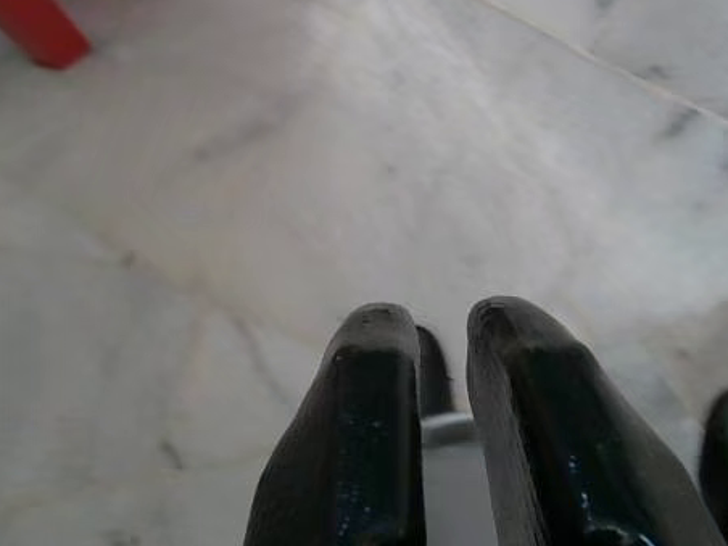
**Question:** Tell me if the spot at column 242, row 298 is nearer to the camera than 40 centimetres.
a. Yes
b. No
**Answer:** b

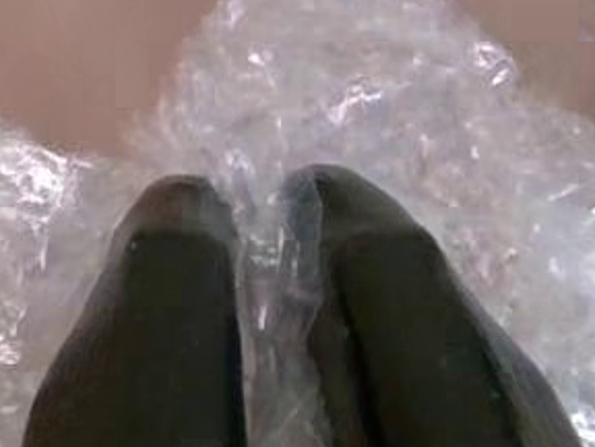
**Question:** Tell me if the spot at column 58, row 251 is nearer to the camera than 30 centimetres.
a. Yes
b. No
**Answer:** a

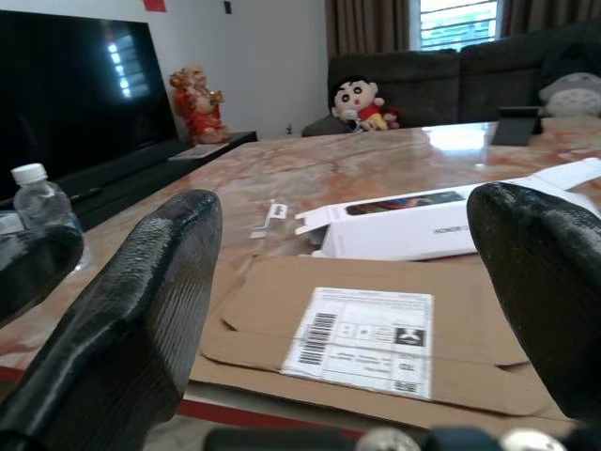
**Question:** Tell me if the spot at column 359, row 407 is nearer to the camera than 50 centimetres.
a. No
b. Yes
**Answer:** b

